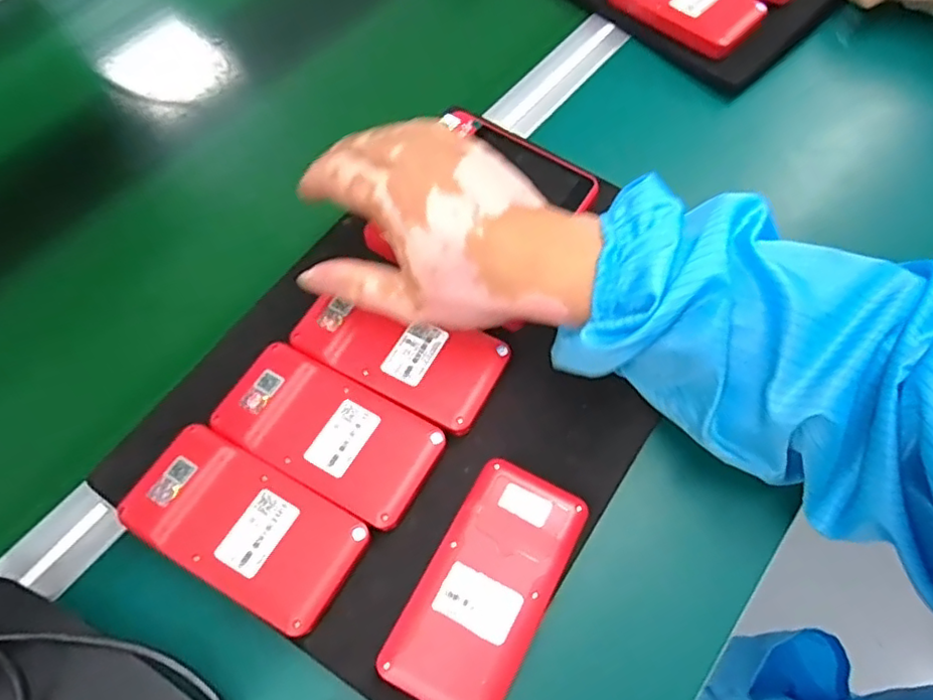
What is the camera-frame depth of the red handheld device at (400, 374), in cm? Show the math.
Edge pixels: (316, 301), (490, 394)
Real size across the line of sight ≈ 11.7 cm
Size in pixels = √((490 − 316)² + (394 − 301)²) = 197 px
Focal length ≈ 610 px
Distance from the camera = focal length × real size / size in pixels = 610 × 11.7 / 197 = 36.2 cm
